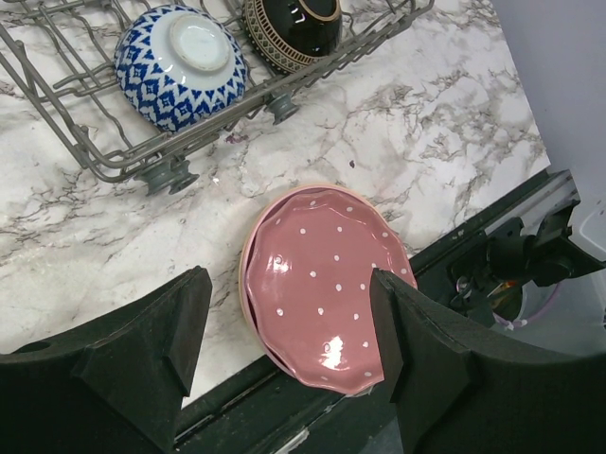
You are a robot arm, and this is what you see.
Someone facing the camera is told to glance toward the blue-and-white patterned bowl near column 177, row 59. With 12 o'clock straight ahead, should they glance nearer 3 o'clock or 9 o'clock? 3 o'clock
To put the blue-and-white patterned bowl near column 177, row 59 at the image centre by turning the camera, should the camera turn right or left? left
